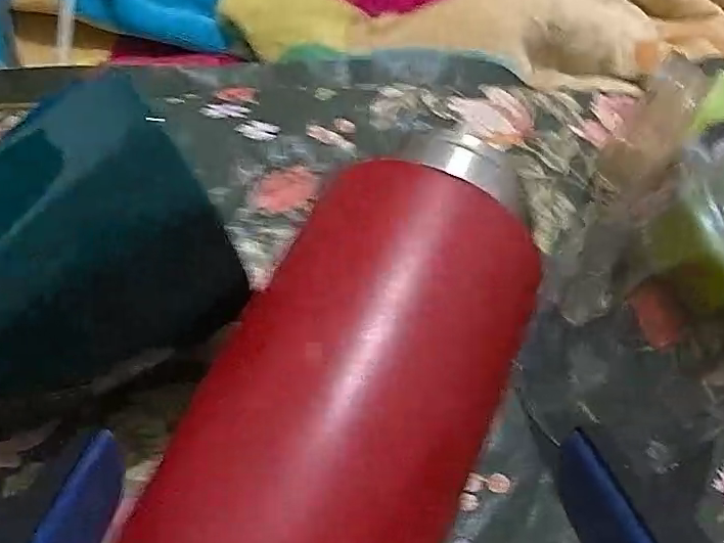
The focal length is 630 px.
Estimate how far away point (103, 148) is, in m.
0.119
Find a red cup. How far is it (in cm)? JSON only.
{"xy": [340, 424], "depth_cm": 10.6}
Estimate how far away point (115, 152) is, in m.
0.119
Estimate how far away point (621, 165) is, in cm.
17.9
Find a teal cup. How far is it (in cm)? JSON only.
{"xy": [53, 261], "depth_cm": 11.5}
